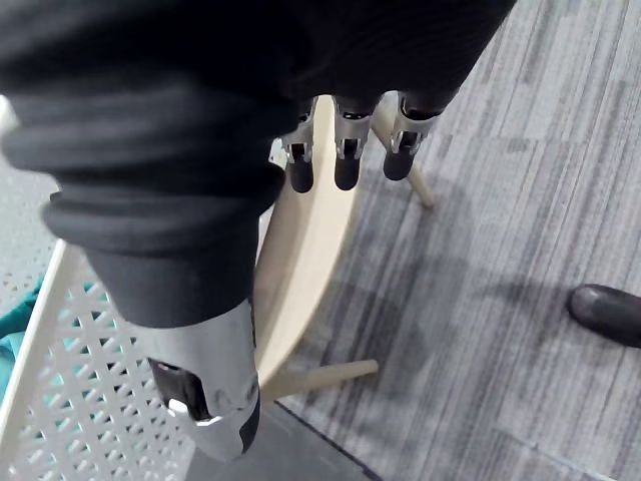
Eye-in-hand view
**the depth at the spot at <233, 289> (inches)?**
2.5 inches

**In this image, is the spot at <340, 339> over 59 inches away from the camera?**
no

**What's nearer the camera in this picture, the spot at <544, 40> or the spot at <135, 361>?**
the spot at <135, 361>

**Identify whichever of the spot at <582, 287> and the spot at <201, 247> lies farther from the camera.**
the spot at <582, 287>

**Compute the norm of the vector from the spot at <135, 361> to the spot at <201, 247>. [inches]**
7.2 inches

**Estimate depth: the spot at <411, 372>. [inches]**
22.3 inches

